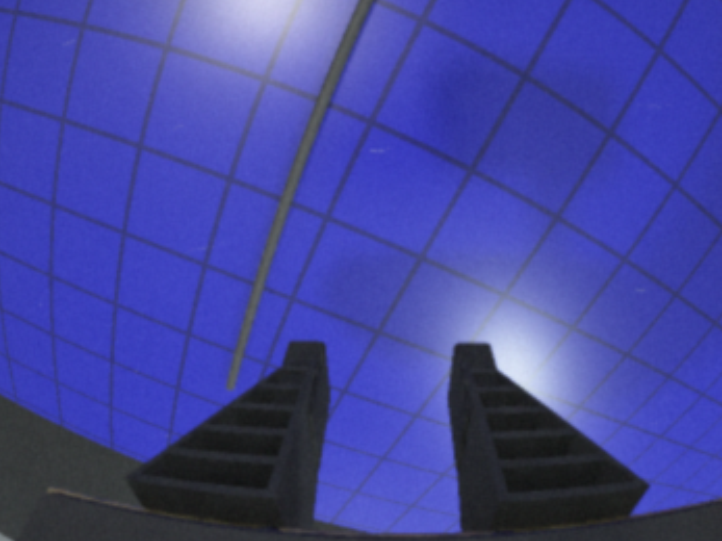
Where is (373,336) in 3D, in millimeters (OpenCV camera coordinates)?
(6, 33, 220)

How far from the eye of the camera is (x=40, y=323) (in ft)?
0.748

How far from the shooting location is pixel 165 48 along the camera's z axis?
0.514 feet

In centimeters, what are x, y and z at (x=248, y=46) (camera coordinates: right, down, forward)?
(-4.4, -8.9, 15.7)

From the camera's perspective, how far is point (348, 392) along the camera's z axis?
0.785 ft

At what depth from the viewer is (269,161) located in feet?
0.590

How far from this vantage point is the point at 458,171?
0.585 feet

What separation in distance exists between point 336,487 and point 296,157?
22.7cm

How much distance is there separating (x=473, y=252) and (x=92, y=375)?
24.1 cm

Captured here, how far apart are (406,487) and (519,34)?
27.9 centimetres

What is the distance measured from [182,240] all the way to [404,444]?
0.176 metres

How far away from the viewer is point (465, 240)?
19.3 cm

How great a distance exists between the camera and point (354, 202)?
0.187 meters

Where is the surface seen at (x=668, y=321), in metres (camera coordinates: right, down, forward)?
(0.173, 0.025, 0.207)

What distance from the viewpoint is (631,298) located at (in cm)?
20.2

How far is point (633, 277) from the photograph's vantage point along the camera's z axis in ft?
0.643
